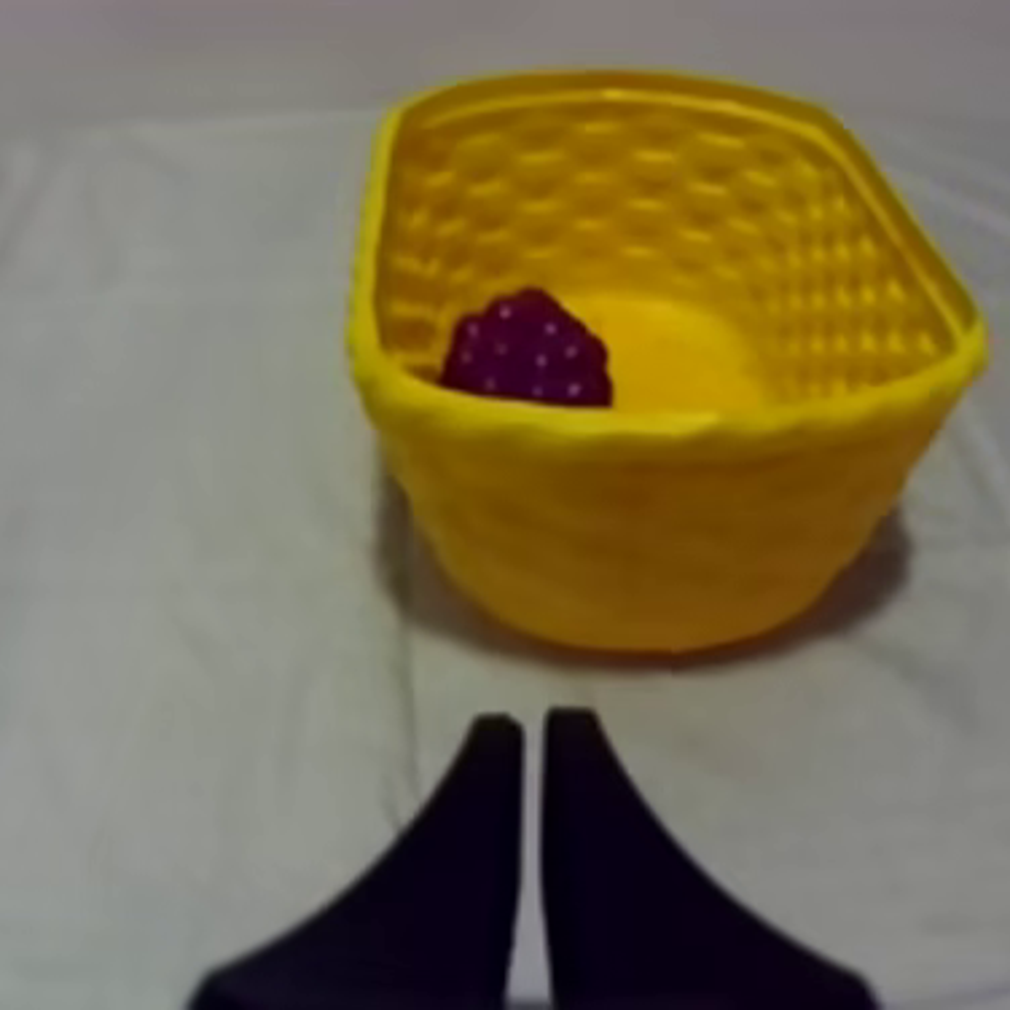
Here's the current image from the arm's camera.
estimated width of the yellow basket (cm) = 15.7
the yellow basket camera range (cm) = 26.0
